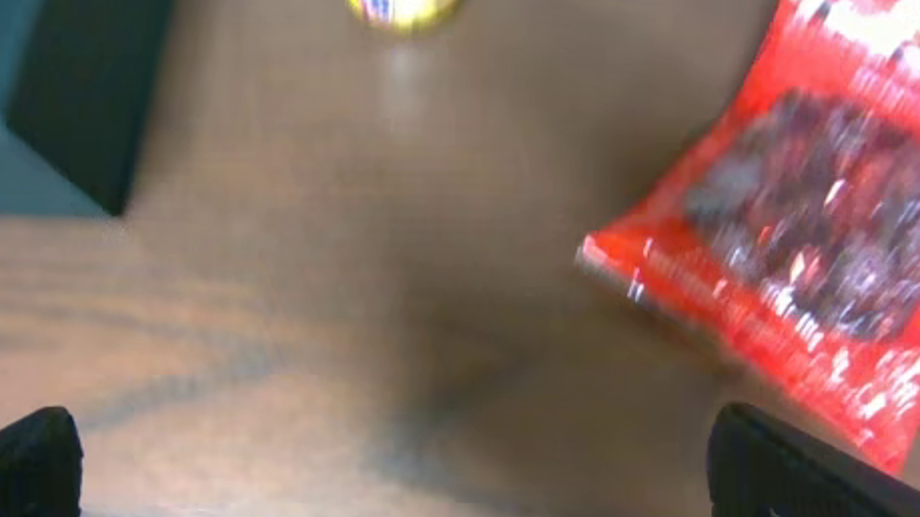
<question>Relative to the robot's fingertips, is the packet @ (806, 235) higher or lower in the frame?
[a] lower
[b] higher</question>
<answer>b</answer>
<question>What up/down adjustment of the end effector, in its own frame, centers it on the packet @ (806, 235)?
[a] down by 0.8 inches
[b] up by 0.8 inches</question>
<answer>a</answer>
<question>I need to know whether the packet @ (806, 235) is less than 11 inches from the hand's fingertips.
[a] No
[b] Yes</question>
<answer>b</answer>
